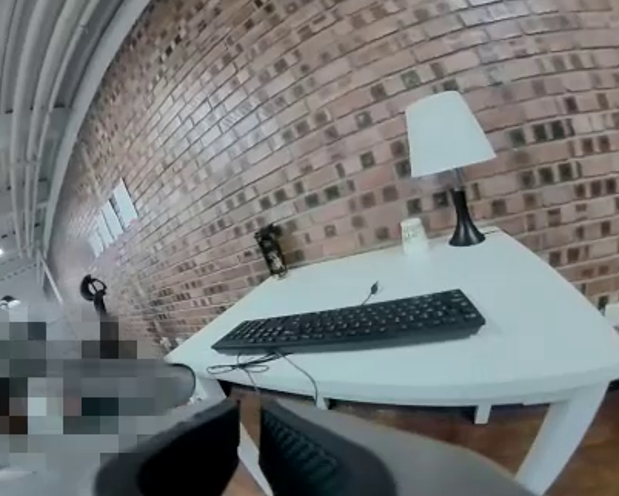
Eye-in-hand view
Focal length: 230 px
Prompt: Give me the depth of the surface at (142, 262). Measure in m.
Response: 1.401 m

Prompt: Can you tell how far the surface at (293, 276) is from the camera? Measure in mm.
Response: 837 mm

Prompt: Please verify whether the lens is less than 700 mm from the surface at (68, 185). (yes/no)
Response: No

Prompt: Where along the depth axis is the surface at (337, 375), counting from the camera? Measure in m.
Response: 0.281 m

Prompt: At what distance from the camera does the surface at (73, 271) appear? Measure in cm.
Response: 230.9 cm

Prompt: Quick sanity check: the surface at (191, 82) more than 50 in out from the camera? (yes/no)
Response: No

